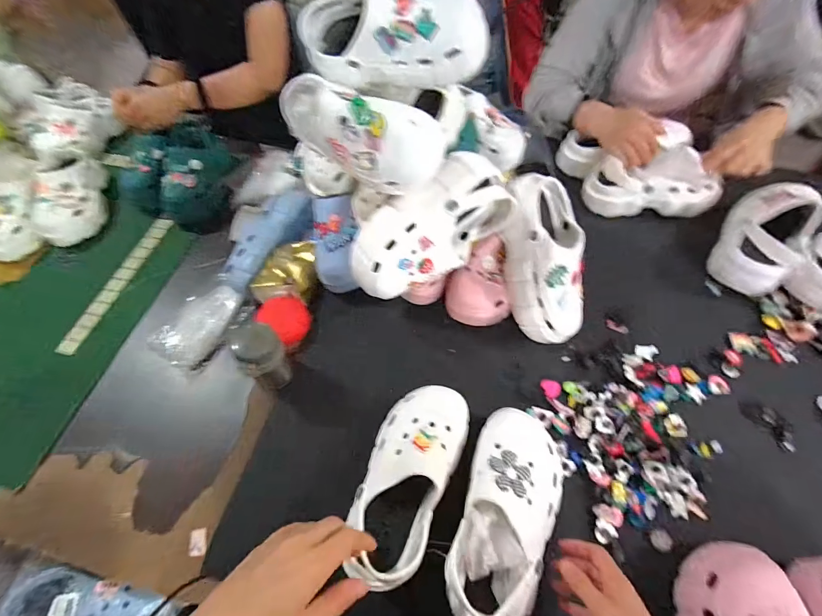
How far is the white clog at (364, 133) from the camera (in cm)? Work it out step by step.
Edge pixels: (280, 107), (443, 161)
Physical size ≈ 23.1 cm
Apparent size = √((443 - 280)² + (161 - 107)²) = 172 px
Focal length ≈ 380 px
Distance = focal length · physical size / apparent size = 380 · 23.1 / 172 = 51.0 cm
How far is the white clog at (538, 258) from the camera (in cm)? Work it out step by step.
Edge pixels: (542, 174), (542, 344)
Physical size ≈ 25.7 cm
Apparent size = 344 - 174 = 170 px
Distance = focal length · physical size / apparent size = 380 · 25.7 / 170 = 57.4 cm
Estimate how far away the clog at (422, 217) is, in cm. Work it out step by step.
Edge pixels: (356, 282), (501, 173)
Physical size ≈ 27.6 cm
Apparent size = √((501 - 356)² + (282 - 173)²) = 181 px
Distance = focal length · physical size / apparent size = 380 · 27.6 / 181 = 57.9 cm
